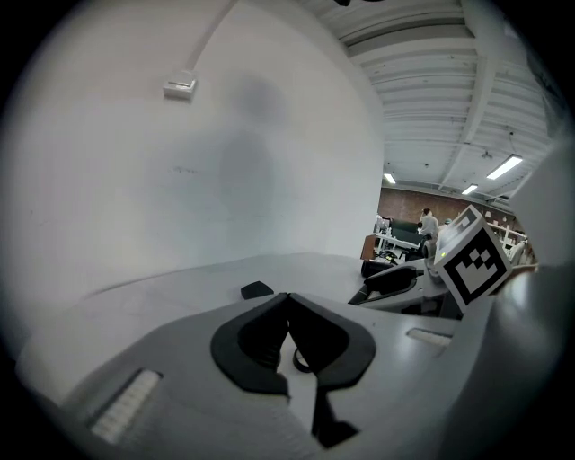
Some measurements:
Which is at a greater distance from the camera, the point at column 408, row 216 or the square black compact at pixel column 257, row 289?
The point at column 408, row 216.
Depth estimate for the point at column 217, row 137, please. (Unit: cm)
34.8 centimetres.
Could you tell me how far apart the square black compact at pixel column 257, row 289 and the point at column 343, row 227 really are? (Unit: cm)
84.3 centimetres.
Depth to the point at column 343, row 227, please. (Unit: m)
0.980 metres.
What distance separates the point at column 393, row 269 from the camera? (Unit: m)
0.192 metres.
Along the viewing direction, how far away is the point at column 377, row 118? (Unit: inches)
42.4 inches.
